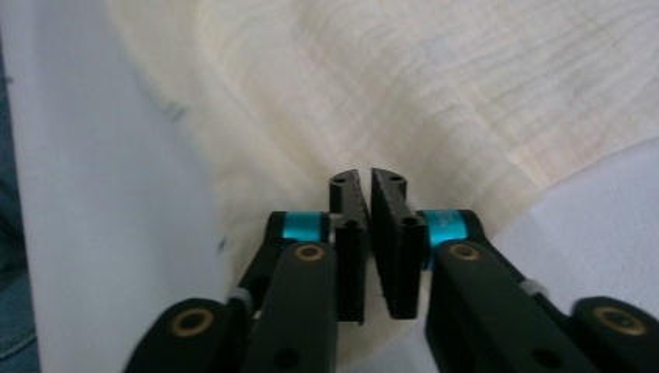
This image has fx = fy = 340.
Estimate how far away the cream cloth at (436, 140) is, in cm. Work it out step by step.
True span ≈ 16.8 cm
Edge pixels: (198, 140), (639, 140)
Span in the image = 639 - 198 = 441 px
Depth = focal length · true span / span in the image = 340 · 16.8 / 441 = 13.0 cm
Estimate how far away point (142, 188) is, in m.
0.121
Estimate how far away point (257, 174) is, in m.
0.123
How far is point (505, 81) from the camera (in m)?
0.139
